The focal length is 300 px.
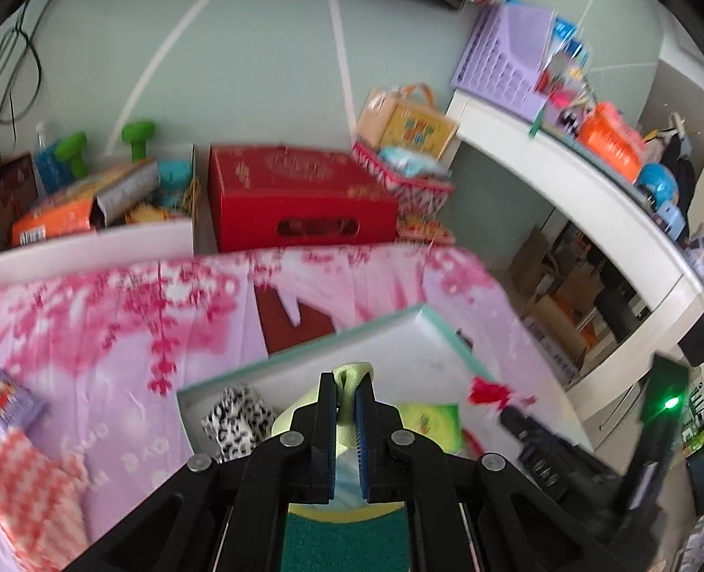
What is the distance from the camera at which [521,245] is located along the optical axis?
1511mm

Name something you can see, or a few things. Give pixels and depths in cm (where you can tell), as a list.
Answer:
- small packet (6, 398)
- white counter (583, 201): 40.7 cm
- light green cloth (353, 374)
- pink checked cloth (25, 485)
- white tray (390, 333): 34.0 cm

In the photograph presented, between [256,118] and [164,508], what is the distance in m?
0.666

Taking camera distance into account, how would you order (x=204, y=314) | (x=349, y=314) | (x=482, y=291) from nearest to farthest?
(x=204, y=314)
(x=349, y=314)
(x=482, y=291)

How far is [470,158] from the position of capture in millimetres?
893

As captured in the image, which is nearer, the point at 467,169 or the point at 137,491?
the point at 137,491

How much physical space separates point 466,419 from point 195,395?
0.271 meters

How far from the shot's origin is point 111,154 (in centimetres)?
41.5

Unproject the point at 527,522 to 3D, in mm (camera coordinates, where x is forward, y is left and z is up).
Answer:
(42, -41, -53)

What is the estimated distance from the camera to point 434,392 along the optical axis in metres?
0.296

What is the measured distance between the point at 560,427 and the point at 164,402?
483 mm

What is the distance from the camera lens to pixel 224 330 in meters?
0.277

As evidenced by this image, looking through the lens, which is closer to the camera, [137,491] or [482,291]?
[137,491]

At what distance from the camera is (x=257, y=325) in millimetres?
295

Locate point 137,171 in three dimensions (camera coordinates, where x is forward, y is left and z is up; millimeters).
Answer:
(329, 314, 178)

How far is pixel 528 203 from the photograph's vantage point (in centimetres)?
124.6

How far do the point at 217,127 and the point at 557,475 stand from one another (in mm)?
711

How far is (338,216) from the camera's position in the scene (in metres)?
0.496
